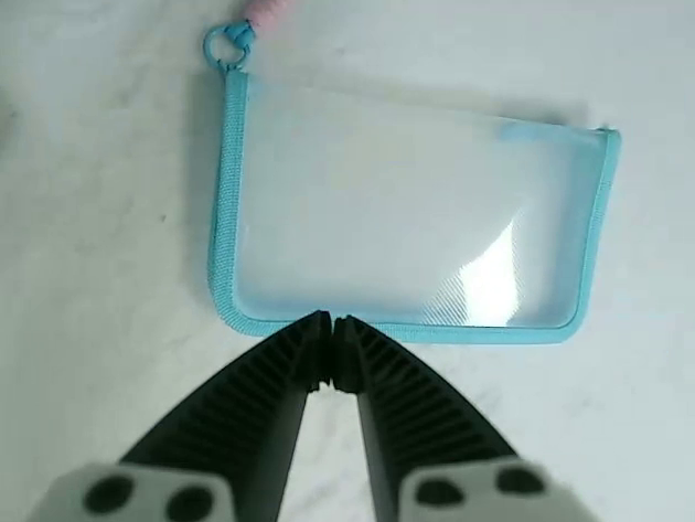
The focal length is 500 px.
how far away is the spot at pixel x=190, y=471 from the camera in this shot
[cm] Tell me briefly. The camera is separated from the spot at pixel x=190, y=471 by 8.1 centimetres.
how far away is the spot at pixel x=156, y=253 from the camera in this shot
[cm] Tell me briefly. The camera is separated from the spot at pixel x=156, y=253 by 24.7 centimetres.
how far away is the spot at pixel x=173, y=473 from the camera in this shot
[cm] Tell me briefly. The camera is separated from the spot at pixel x=173, y=473 by 7.8 centimetres.
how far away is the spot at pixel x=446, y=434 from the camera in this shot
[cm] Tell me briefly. The camera is separated from the spot at pixel x=446, y=434 by 9.0 centimetres.
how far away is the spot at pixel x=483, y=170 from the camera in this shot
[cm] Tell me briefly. The camera is separated from the spot at pixel x=483, y=170 by 28.0 centimetres.
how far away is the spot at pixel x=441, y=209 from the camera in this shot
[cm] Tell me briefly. The camera is separated from the spot at pixel x=441, y=209 by 27.6 centimetres.
